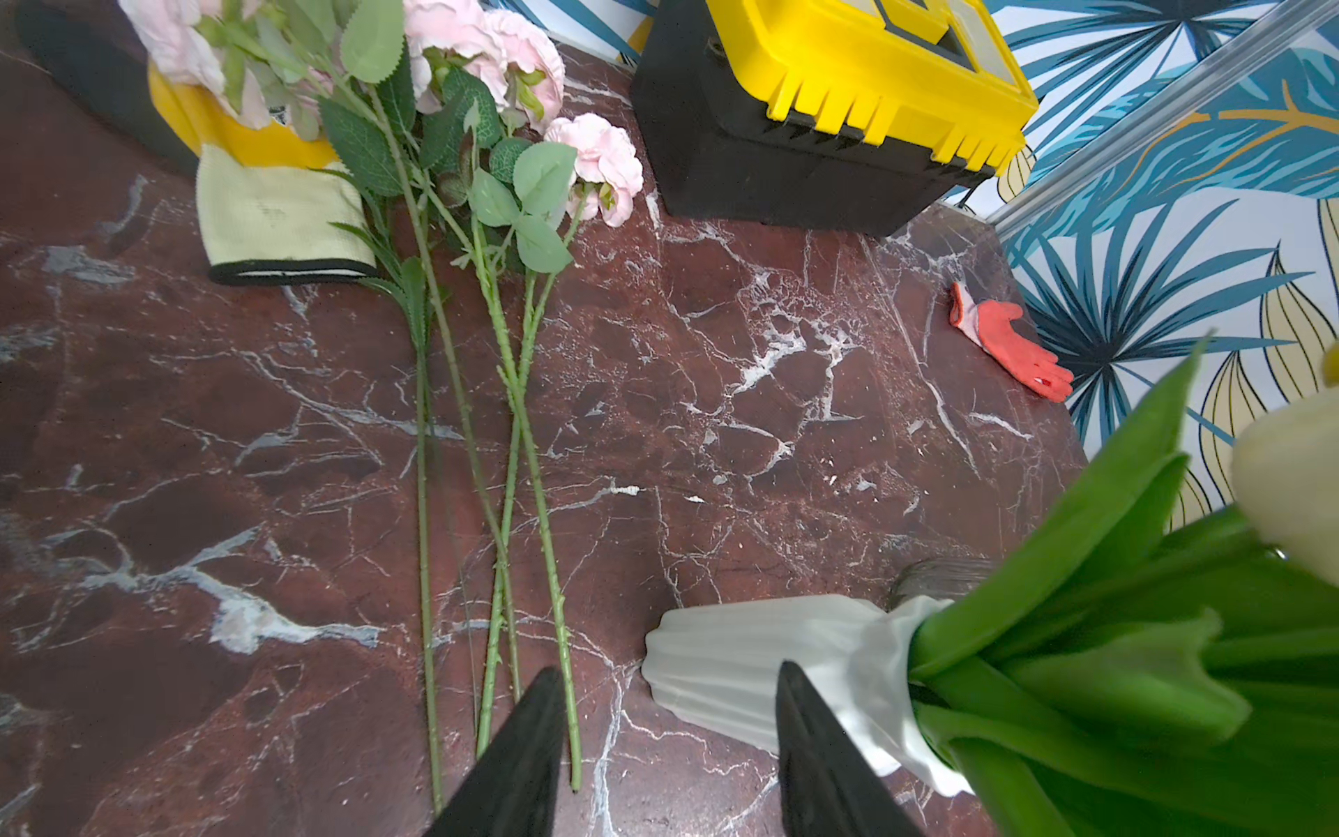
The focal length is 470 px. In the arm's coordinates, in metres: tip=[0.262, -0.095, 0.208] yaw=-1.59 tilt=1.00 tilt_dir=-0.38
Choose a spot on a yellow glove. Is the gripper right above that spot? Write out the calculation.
Yellow glove: pixel (275, 210)
Where the gripper would land: (493, 662)
Offset right in the picture: about -0.153 m
Offset up in the picture: about 0.213 m
Picture right, in the arm's axes = (cos(yaw), sin(yaw)) = (cos(-1.59), sin(-1.59)) = (-0.019, -1.000)
Picture up, in the arm's axes = (-sin(yaw), cos(yaw)) = (1.000, -0.019)
Move = offset right * picture right + offset up * picture up = -0.153 * (-0.019, -1.000) + 0.213 * (1.000, -0.019) = (0.216, 0.149) m
New position = tip + move = (0.262, -0.095) + (0.216, 0.149) = (0.478, 0.054) m
Distance to move = sqrt(0.216^2 + 0.149^2) = 0.262 m
Lined up (within 0.02 m)? 0.262 >= 0.02, so no
